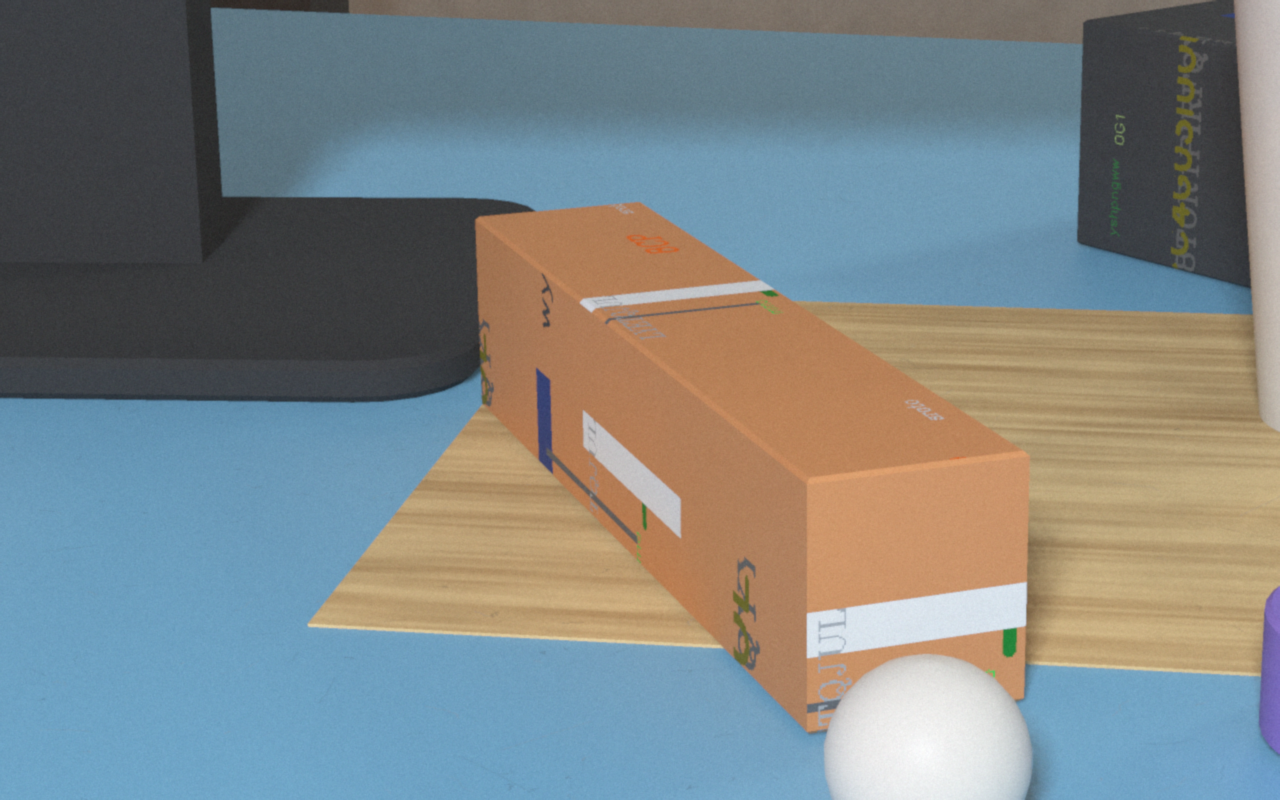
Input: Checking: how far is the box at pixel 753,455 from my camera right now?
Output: Approximately 47 cm.
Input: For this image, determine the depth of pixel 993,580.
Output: Approximately 46 cm.
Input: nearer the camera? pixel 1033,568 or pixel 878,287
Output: Pixel 1033,568.
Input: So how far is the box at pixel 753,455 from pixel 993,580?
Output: Approximately 4 cm.
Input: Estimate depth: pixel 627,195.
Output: Approximately 84 cm.
